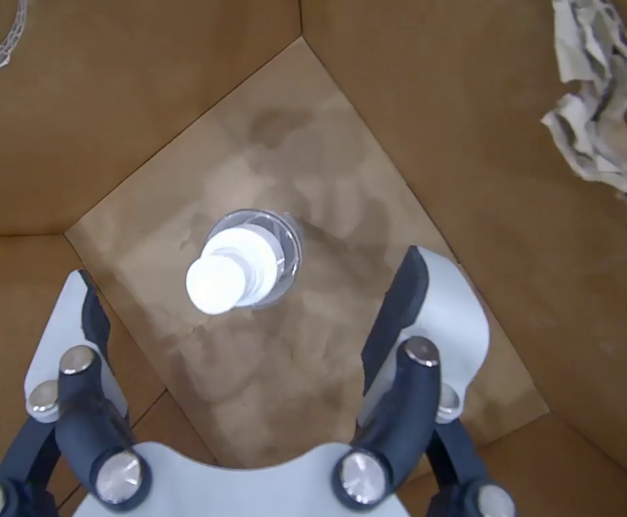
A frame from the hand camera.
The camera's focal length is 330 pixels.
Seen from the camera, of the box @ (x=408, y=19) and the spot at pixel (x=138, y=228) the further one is the spot at pixel (x=138, y=228).
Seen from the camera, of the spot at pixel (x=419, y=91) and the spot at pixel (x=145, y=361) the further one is the spot at pixel (x=145, y=361).
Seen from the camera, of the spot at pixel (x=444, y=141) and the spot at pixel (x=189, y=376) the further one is the spot at pixel (x=189, y=376).
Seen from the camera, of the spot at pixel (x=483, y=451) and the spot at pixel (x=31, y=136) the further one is the spot at pixel (x=483, y=451).
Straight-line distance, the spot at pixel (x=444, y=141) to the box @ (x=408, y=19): 4.9 centimetres.
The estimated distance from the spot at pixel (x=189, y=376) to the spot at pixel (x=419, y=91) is 22.5 centimetres.
